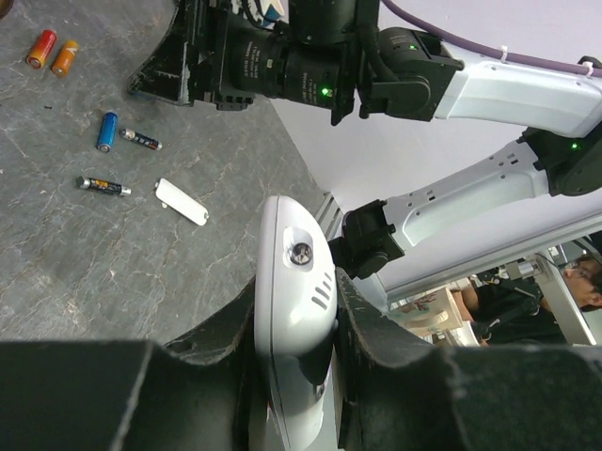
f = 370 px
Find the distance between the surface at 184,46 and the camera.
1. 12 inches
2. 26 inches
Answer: 1
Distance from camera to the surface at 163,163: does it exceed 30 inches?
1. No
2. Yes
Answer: 1
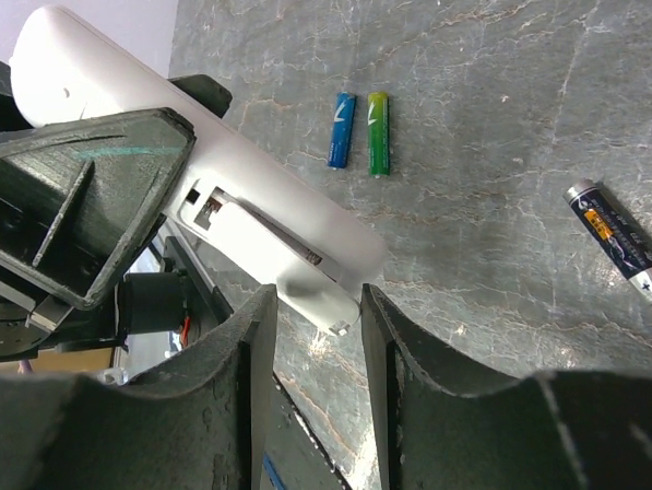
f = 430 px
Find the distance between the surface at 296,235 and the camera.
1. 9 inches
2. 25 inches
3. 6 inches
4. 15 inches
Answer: 3
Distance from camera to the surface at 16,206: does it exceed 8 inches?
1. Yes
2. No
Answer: 2
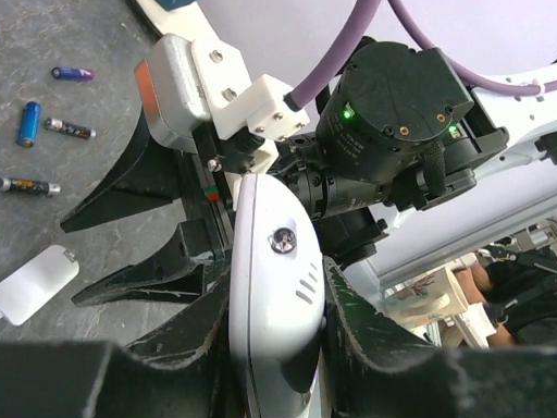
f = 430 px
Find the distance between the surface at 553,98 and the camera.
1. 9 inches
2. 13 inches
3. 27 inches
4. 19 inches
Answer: 2
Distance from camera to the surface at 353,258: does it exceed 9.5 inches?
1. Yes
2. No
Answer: 1
